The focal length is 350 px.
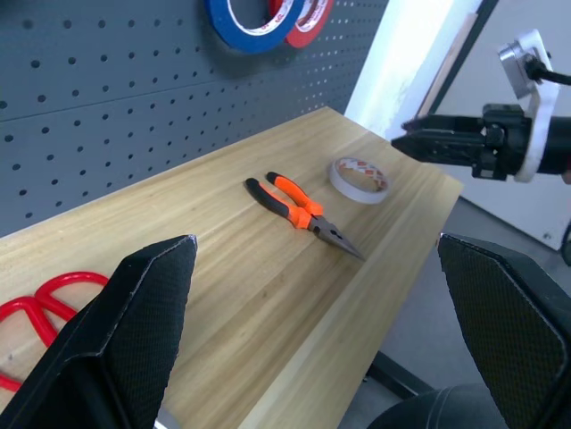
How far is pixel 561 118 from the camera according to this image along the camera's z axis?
0.980 ft

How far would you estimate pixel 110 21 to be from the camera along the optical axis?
25.6 cm

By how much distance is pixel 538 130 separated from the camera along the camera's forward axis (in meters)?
0.292

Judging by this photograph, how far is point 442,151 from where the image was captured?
339 millimetres

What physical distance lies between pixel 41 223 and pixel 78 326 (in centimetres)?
29.8

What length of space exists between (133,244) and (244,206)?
127mm

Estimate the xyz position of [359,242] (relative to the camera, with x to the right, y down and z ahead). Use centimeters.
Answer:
(8.8, 3.0, 40.7)

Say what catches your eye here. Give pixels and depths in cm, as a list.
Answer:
- pliers (302, 212): 39.5 cm

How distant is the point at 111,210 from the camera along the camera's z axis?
33.6 cm

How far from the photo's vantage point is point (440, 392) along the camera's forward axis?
38.6cm

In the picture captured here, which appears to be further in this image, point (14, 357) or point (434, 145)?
point (434, 145)

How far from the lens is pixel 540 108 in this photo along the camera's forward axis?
0.943ft

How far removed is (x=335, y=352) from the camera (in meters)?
0.297

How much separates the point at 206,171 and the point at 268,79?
0.159 metres

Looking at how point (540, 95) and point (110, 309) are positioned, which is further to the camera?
point (540, 95)

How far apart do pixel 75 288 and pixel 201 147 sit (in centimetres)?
22.1

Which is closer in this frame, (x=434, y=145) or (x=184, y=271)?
(x=184, y=271)

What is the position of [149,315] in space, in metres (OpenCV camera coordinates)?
(-0.027, 0.020, 0.071)
